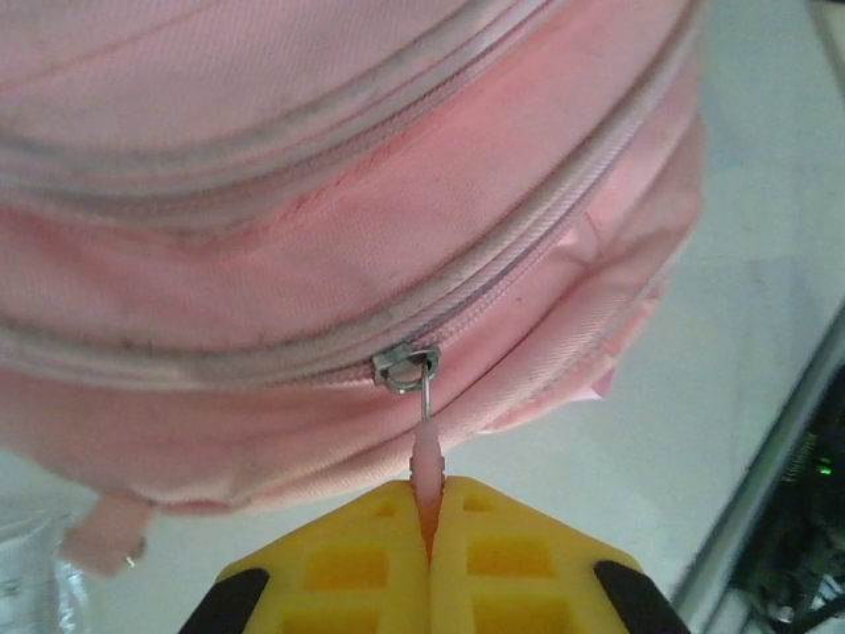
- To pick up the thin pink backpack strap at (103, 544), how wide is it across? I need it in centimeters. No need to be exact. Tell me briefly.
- The thin pink backpack strap at (103, 544) measures 2 cm across.
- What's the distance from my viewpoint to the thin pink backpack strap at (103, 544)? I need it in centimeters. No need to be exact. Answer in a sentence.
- The thin pink backpack strap at (103, 544) sits 16 cm from the camera.
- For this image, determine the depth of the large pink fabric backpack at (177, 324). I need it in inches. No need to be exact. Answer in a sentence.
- Relative to the camera, the large pink fabric backpack at (177, 324) sits at a depth of 6 in.
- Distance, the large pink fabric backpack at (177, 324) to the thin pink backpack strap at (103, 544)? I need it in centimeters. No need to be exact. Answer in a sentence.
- The actual distance between the large pink fabric backpack at (177, 324) and the thin pink backpack strap at (103, 544) is close to 7 cm.
